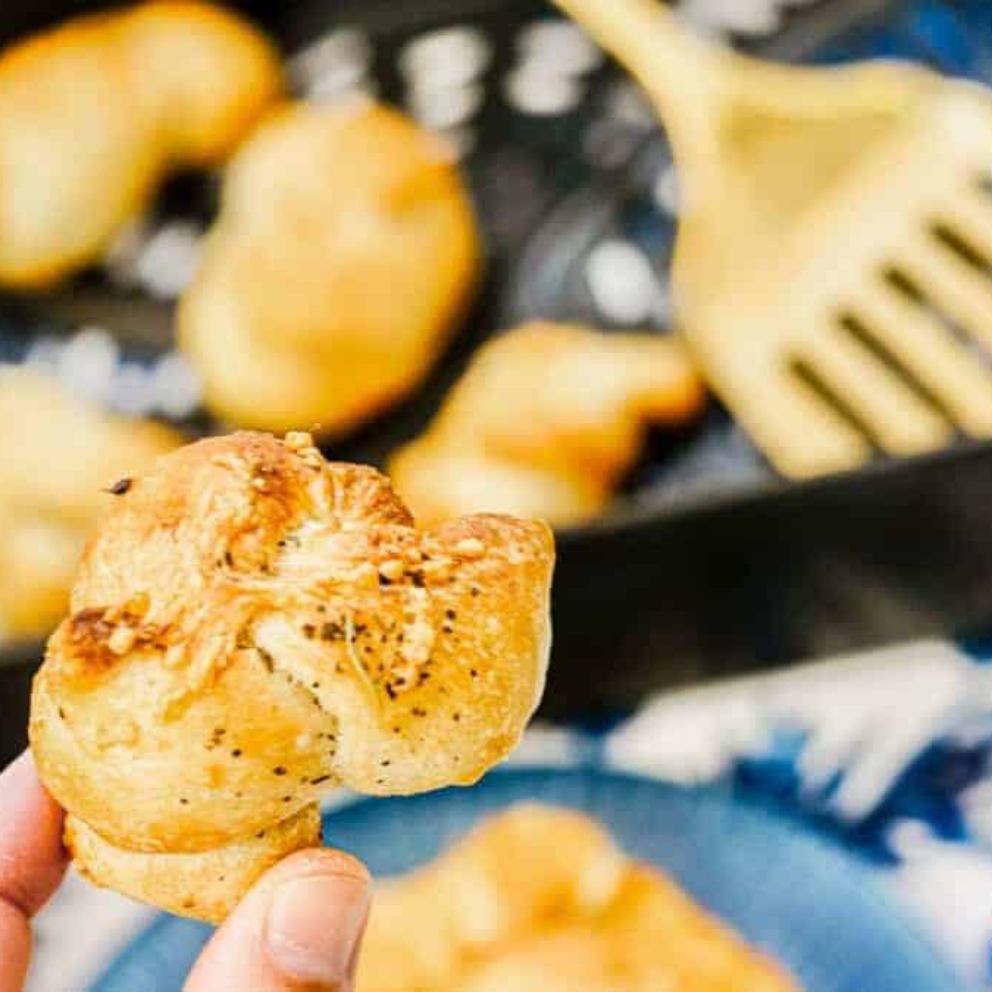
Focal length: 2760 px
The breadth of the baked dough ball at pixel column 274, row 663 is about 0.07 m.
Measured from the camera, the spatula head is 0.48 m away.
The baked dough ball at pixel column 274, row 663 and the spatula head at pixel column 923, row 272 sit about 0.20 m from each other.
